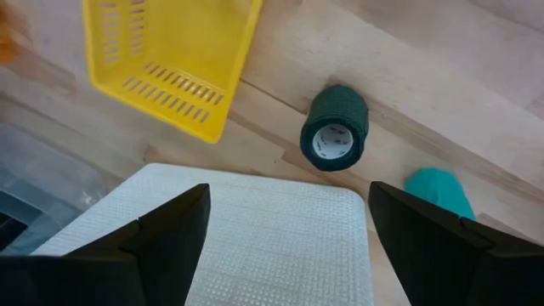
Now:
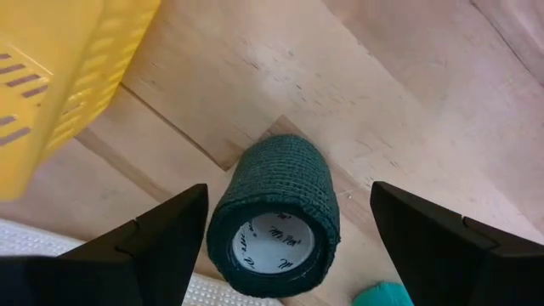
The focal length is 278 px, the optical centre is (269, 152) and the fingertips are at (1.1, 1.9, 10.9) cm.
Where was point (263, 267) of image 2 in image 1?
[330, 156]
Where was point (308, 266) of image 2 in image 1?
[351, 152]
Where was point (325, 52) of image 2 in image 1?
[348, 32]
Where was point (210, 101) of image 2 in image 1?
[288, 77]
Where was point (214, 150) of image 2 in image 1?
[296, 104]
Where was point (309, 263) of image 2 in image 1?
[351, 151]
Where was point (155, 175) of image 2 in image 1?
[267, 127]
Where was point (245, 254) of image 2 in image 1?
[320, 151]
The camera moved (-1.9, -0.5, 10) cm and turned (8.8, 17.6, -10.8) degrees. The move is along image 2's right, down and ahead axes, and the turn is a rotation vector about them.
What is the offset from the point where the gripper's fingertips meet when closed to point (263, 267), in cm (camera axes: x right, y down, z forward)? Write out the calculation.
Match in image 1: (330, 156)
Lens distortion: small
Without the rotation = (330, 156) rotated by (-8.8, -17.6, 10.8) degrees = (238, 202)
Disparity in y = 202 - 267 = -65 px
Pixels from centre = 202 - 152 = 50 px
Depth = (focal length * move down - pixels from centre * move ahead) / disparity = (278 * (-0.5) - 50 * 10) / (-65) = (-139 - 500) / (-65) = -639 / (-65) = 9.8 cm
Right of the camera = (x - centre x) * depth / focal length = (263 - 269) * 9.8 / 278 = -0.2 cm
Down from the camera = (y - centre y) * depth / focal length = (267 - 152) * 9.8 / 278 = 4.1 cm
Offset = (right, down, depth) - fingertips = (-0.2, 4.1, 9.8) - (1.1, 1.9, 10.9) = (-1.3, 2.2, -1.1) cm
Between the fingers? maybe
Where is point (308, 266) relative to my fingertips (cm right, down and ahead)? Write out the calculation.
Match in image 1: (351, 152)
Lens distortion: small
Without the rotation = (351, 152) rotated by (-8.8, -17.6, 10.8) degrees = (259, 201)
Disparity in y = 201 - 266 = -65 px
Pixels from centre = 201 - 152 = 49 px
Depth = (focal length * move down - pixels from centre * move ahead) / disparity = (278 * (-0.5) - 49 * 10) / (-65) = (-139 - 490) / (-65) = -629 / (-65) = 9.7 cm
Right of the camera = (x - centre x) * depth / focal length = (308 - 269) * 9.7 / 278 = 1.4 cm
Down from the camera = (y - centre y) * depth / focal length = (266 - 152) * 9.7 / 278 = 4.0 cm
Offset = (right, down, depth) - fingertips = (1.4, 4.0, 9.7) - (1.1, 1.9, 10.9) = (0.3, 2.1, -1.2) cm
Between the fingers? maybe
